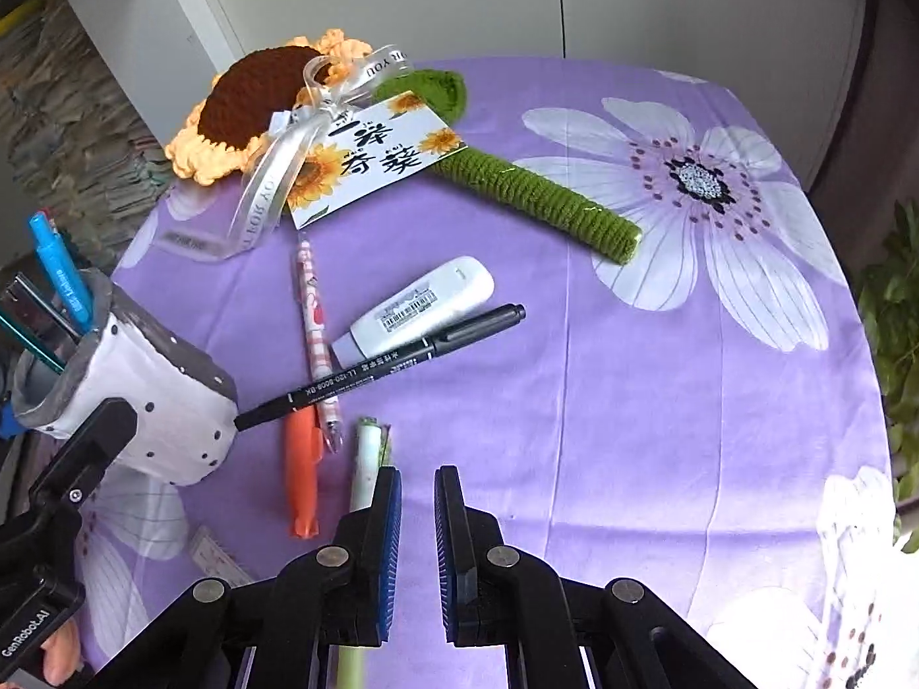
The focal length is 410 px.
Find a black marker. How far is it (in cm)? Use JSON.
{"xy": [384, 370], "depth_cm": 17.2}
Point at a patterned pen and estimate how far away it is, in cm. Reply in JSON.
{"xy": [315, 331], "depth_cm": 19.5}
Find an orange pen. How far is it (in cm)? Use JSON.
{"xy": [302, 470], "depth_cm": 16.0}
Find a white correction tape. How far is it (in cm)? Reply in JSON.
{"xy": [424, 311], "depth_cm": 17.5}
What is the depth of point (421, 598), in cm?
13.8
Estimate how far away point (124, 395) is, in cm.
11.8
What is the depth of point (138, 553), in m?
0.167
